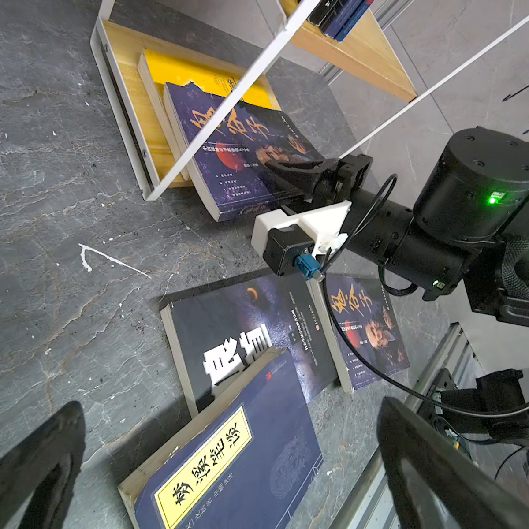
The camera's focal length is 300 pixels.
Left/right direction to push the yellow label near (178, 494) to the navy book near (258, 135): right.
Pushing the yellow label to the navy book near (258, 135) moves it, in depth from the camera, farther
In image terms, the vertical direction the dark book near (225, 324) must move to reach the navy book near (258, 135) is up.
Vertical direction in the photo, the yellow label to the navy book near (258, 135): up.
